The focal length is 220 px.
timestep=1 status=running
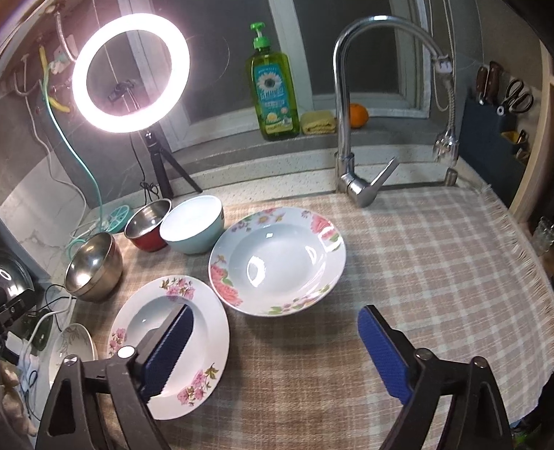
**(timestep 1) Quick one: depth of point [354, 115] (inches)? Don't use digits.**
eighteen inches

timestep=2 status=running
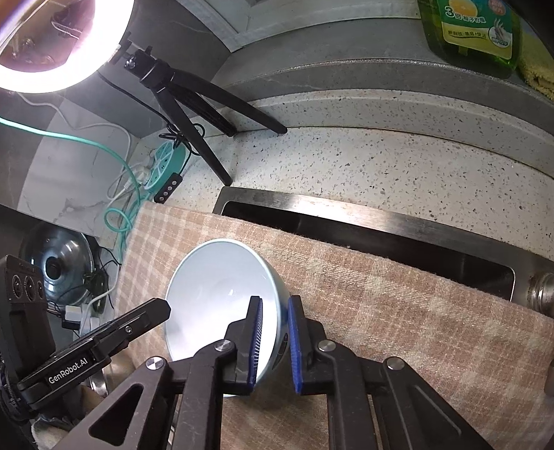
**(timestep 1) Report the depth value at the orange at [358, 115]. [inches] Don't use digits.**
eighteen inches

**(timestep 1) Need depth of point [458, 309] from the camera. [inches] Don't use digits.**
eight inches

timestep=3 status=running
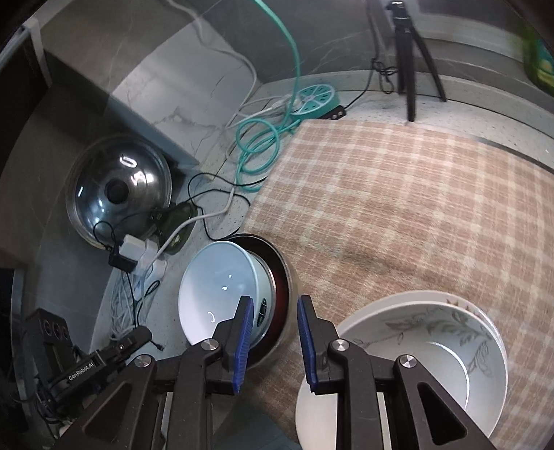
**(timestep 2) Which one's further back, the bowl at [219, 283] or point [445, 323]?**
the bowl at [219, 283]

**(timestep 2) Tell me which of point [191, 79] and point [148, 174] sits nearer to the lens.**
point [191, 79]

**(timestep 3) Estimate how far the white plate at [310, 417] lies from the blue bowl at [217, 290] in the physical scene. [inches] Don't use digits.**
six inches

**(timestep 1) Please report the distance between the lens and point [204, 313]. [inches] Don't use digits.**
ten inches

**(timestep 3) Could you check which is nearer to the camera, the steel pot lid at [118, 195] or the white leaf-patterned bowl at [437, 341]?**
the white leaf-patterned bowl

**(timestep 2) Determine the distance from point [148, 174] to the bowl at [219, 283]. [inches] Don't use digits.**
fourteen inches

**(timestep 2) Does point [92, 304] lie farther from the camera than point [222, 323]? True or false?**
true

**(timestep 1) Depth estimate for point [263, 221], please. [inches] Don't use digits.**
fourteen inches

